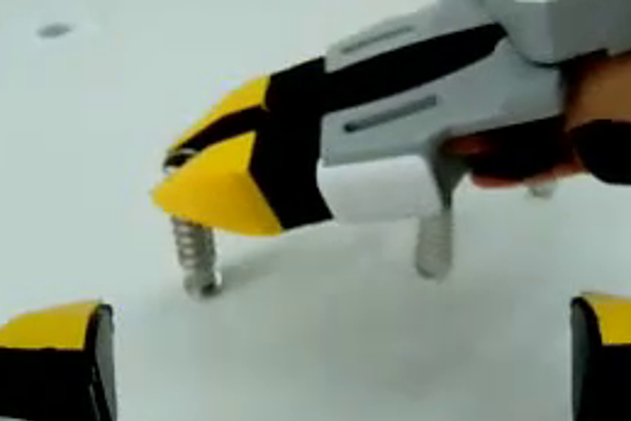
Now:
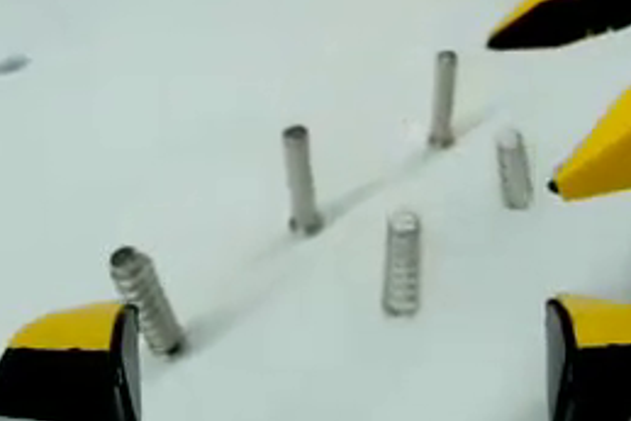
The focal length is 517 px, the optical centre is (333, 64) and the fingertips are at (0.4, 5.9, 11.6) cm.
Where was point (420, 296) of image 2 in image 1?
[449, 260]
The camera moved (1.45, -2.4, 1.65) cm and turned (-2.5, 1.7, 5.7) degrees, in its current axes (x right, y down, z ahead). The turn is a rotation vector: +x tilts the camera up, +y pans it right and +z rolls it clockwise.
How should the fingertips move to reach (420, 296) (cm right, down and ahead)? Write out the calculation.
In image 1: (449, 260)
Lens distortion: too large to triangulate
Depth ≈ 20.2 cm
Right of the camera ≈ 3.7 cm
Down from the camera ≈ 9.9 cm
From the fingertips = (right, down, depth) - fingertips = (3.7, 9.9, 20.2) - (0.4, 5.9, 11.6) = (3.3, 4.0, 8.6) cm
Between the fingers? no
